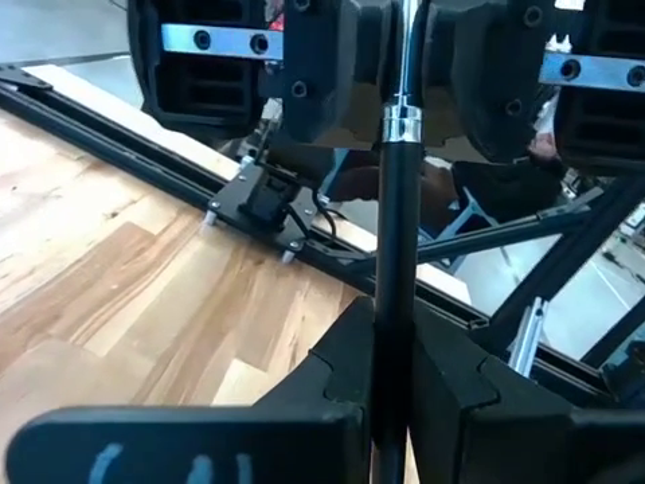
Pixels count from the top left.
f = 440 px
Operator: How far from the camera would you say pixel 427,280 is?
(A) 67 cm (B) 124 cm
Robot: (A) 67 cm
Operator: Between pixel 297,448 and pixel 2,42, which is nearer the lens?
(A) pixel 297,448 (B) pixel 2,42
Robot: (A) pixel 297,448
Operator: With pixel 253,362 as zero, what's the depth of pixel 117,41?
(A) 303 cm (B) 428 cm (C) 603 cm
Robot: (A) 303 cm
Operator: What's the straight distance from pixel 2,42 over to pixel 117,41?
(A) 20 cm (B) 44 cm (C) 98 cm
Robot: (C) 98 cm
